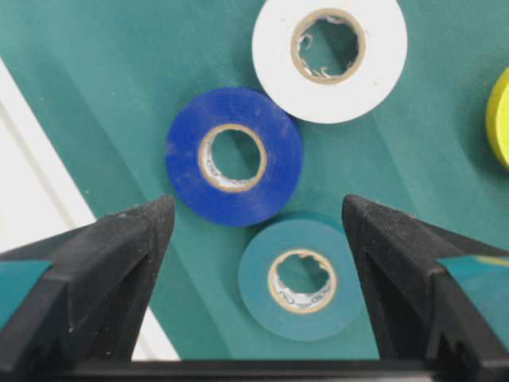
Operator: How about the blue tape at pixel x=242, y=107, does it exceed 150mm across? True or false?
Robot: false
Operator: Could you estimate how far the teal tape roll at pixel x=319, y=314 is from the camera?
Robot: 280mm
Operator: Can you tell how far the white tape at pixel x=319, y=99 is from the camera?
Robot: 257mm
